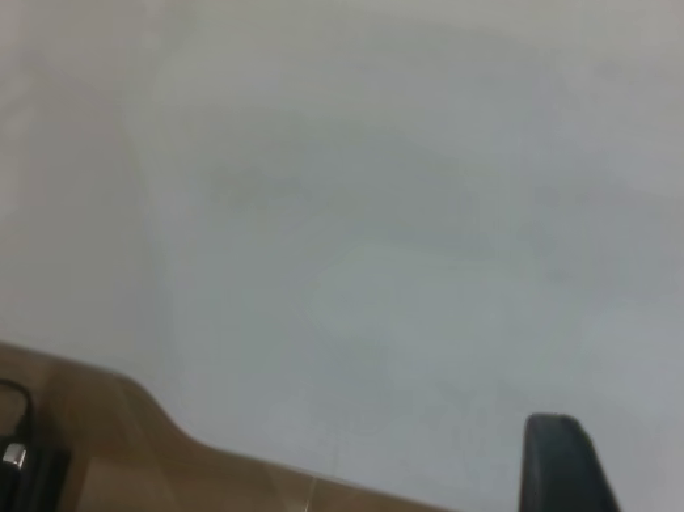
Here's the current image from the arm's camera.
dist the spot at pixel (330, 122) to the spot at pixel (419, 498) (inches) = 8.6
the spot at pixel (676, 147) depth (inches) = 17.7
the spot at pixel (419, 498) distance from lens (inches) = 15.6
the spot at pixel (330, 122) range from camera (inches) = 18.5
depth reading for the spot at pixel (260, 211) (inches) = 17.9
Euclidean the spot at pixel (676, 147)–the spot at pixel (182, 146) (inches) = 11.1
